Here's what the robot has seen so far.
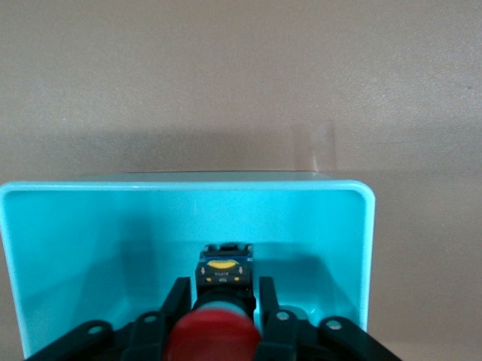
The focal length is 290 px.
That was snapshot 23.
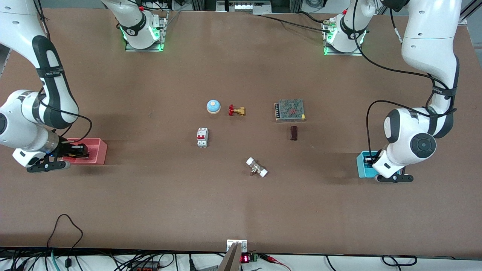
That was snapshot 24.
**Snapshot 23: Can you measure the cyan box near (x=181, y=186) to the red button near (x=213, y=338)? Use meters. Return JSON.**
{"answer_m": 0.058}

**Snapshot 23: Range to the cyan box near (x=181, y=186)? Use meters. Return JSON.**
{"answer_m": 0.117}

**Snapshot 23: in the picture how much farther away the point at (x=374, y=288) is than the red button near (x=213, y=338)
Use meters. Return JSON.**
{"answer_m": 0.079}

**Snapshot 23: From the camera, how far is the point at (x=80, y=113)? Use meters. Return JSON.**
{"answer_m": 0.180}

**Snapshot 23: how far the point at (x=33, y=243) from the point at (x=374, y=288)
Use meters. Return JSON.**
{"answer_m": 0.188}

